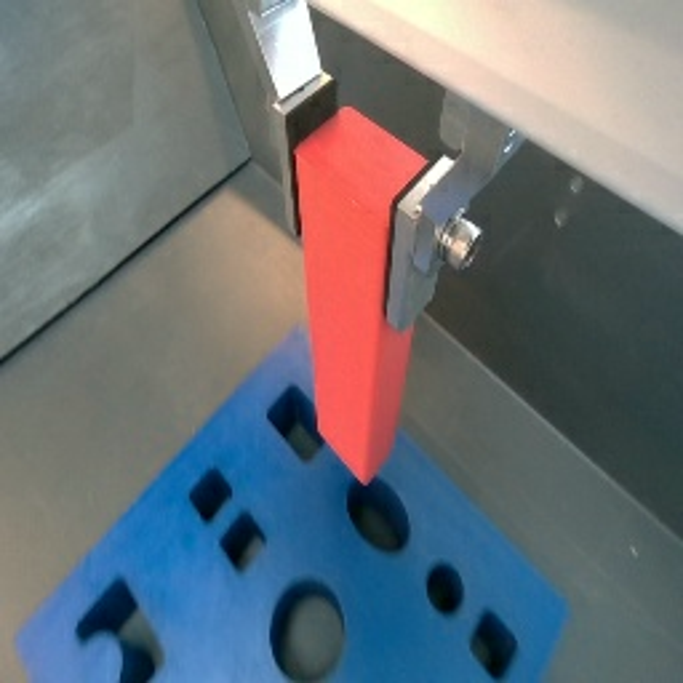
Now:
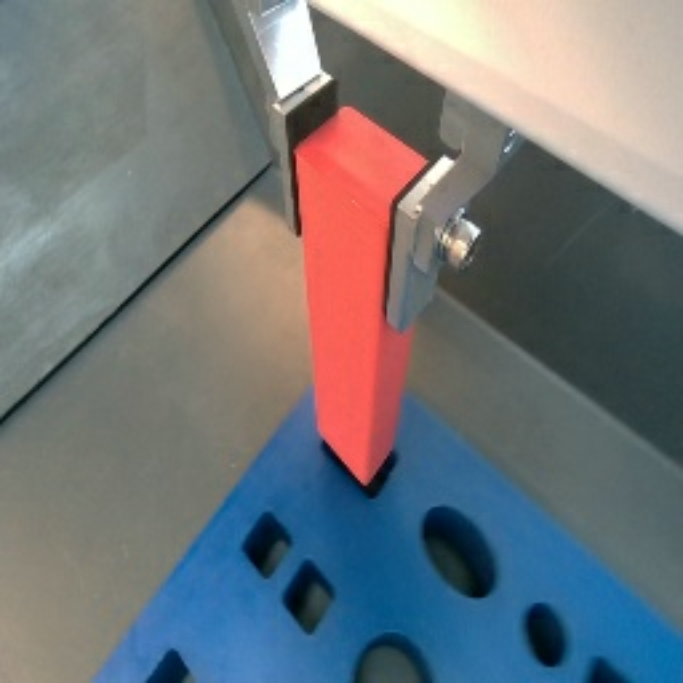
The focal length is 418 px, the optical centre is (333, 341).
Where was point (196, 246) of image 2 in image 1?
[175, 230]
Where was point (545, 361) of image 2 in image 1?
[485, 358]
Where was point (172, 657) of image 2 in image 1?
[119, 583]
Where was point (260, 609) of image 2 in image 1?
[199, 548]
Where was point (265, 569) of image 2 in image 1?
[213, 521]
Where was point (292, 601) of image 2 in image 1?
[229, 545]
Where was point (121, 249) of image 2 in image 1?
[104, 227]
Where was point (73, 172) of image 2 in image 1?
[62, 152]
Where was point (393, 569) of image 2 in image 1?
[319, 524]
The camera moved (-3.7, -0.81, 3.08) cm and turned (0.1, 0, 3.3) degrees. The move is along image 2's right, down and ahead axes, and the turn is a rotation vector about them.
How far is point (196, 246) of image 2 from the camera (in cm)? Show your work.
In image 1: (175, 230)
Lens distortion: small, but non-square pixels can throw off triangulation
Estimated depth: about 41.1 cm
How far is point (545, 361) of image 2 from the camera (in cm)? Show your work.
In image 1: (485, 358)
Lens distortion: small
With the camera's turn undone = (485, 358) rotated by (-0.1, 0, -3.3) degrees = (486, 350)
Disparity in x = 486 - 545 = -59 px
Pixels from centre = 486 - 333 = 153 px
Depth = (focal length * move right - pixels from centre * move ahead) / disparity = (418 * (-3.7) - 153 * 3.08) / (-59) = (-1546.6 - 471.24) / (-59) = -2017.84 / (-59) = 34.2 cm
